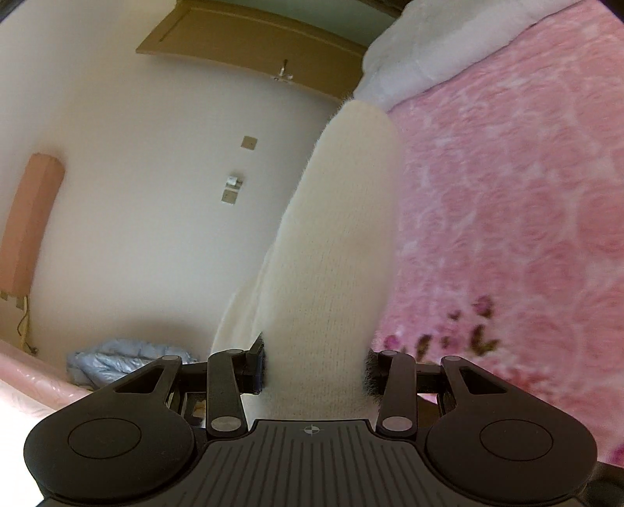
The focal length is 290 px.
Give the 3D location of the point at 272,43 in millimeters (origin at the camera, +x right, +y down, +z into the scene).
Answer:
(-296, -1672, 1657)

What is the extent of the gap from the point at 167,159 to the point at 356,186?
69.77 inches

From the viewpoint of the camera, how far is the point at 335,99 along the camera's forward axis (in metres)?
1.860

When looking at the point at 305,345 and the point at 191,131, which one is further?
the point at 191,131

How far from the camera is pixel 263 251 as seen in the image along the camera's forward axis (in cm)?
173.6

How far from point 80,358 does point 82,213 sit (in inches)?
33.33

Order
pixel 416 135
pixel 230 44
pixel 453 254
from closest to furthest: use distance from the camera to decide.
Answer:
pixel 453 254 < pixel 416 135 < pixel 230 44

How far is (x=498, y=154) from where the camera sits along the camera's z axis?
46.1cm

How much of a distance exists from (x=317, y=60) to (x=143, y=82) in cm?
128.2

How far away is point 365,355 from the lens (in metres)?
0.108

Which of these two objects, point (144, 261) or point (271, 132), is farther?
point (271, 132)

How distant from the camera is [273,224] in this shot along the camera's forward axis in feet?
5.795

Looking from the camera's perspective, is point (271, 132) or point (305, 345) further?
point (271, 132)

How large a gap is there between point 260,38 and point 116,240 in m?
1.718

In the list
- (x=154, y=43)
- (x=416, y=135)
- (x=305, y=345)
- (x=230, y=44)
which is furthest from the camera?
(x=230, y=44)

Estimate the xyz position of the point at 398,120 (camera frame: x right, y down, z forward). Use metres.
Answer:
(0.289, -0.504, 0.858)

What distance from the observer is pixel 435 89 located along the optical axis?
68.9 cm

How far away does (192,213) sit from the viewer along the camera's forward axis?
62.30 inches

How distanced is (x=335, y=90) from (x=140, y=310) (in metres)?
1.975

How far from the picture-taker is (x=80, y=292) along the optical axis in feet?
4.369

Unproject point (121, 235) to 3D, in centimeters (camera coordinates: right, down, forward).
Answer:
(-111.4, -20.2, 142.9)

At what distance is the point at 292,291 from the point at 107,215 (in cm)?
178.4

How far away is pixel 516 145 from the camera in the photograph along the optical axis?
41.6 cm
